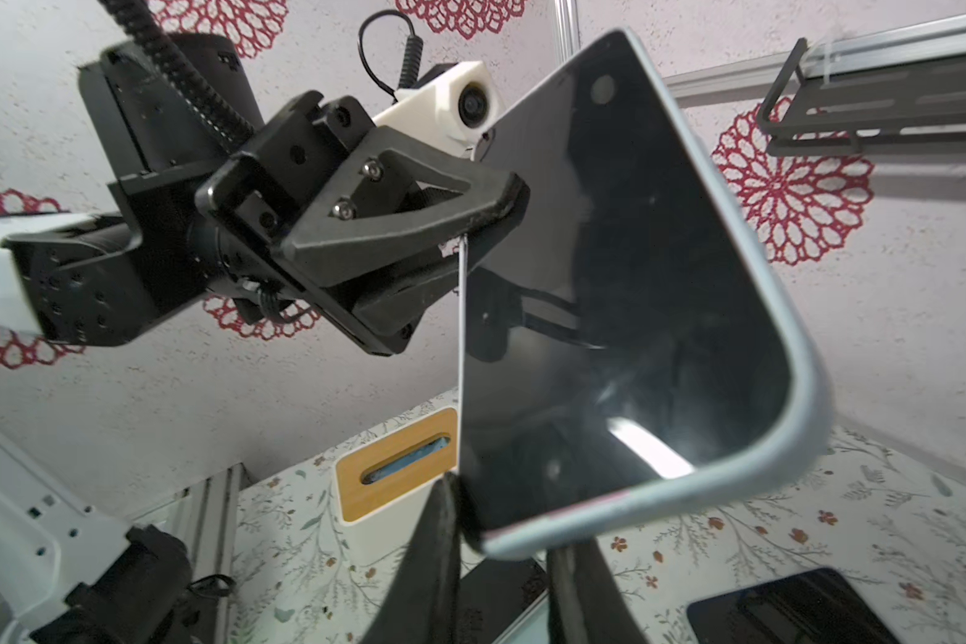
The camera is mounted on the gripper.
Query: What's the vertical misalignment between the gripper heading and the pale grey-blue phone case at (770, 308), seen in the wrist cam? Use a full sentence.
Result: The gripper's vertical error to the pale grey-blue phone case at (770, 308), expressed in its own frame, is 5.1 centimeters up.
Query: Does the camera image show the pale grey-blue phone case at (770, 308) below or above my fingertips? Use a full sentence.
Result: The pale grey-blue phone case at (770, 308) appears above the fingertips in the camera image.
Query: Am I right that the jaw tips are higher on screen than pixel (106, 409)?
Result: No.
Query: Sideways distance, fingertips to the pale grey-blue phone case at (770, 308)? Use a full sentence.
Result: The left/right gap between the gripper fingers and the pale grey-blue phone case at (770, 308) measures 4.6 centimeters to the right.
